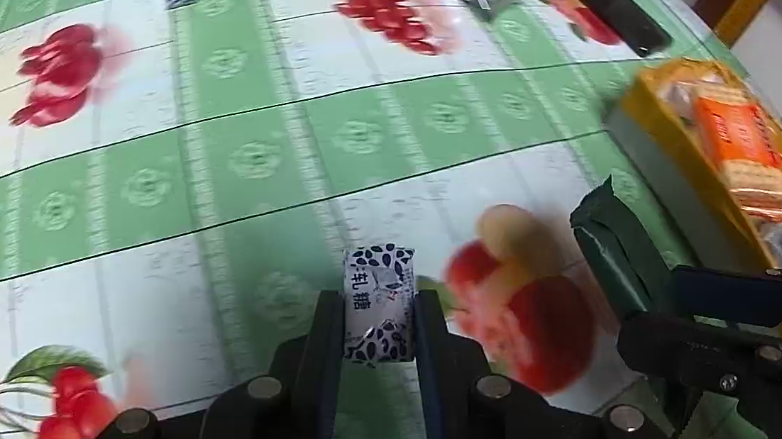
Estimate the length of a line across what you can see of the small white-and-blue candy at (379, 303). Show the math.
Actual size ≈ 3.4 cm
Edge pixels: (379, 244), (380, 363)
Size in the image = √((380 - 379)² + (363 - 244)²) = 119 px
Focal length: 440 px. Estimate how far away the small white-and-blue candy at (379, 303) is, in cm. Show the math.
Distance = focal length × actual size / size in the image = 440 × 3.4 / 119 = 12.6 cm
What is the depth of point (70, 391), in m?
0.12
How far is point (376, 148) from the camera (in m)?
0.21
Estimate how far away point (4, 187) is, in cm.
16.0
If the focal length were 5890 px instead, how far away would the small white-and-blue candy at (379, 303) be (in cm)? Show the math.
Distance = focal length × actual size / size in the image = 5890 × 3.4 / 119 = 168.3 cm
